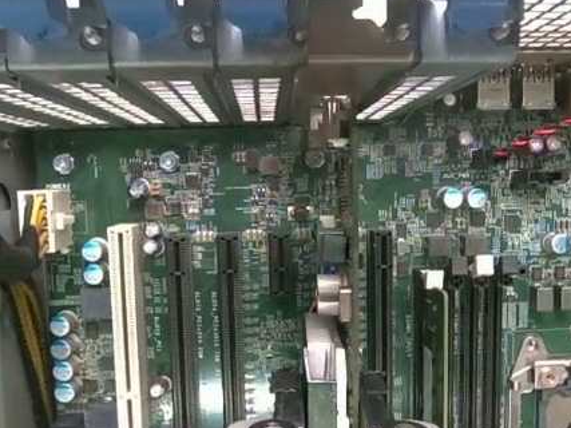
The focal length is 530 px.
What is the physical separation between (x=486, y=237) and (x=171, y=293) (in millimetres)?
131

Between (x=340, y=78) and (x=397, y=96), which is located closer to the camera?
(x=340, y=78)

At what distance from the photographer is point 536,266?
221 millimetres

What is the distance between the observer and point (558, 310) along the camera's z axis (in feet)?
0.730

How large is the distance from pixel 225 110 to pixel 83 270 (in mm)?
94

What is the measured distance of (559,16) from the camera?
13.9cm

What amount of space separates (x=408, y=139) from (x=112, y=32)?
0.141m

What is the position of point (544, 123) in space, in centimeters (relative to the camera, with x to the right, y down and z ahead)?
(10.6, -3.7, 21.3)

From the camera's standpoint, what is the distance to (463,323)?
0.717 ft

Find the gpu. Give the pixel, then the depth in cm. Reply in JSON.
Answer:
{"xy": [325, 408], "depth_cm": 12.9}

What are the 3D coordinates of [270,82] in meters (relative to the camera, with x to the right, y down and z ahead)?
(-0.003, -0.031, 0.125)

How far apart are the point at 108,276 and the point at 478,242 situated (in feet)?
0.494

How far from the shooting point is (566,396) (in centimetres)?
22.3

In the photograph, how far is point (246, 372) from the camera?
219 millimetres

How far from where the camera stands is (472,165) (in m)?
0.217

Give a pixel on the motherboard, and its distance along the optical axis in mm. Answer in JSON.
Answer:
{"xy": [270, 236], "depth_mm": 207}

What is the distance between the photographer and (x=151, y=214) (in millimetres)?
214

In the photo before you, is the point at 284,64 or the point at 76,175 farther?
the point at 76,175

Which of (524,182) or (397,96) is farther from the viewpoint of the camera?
(524,182)
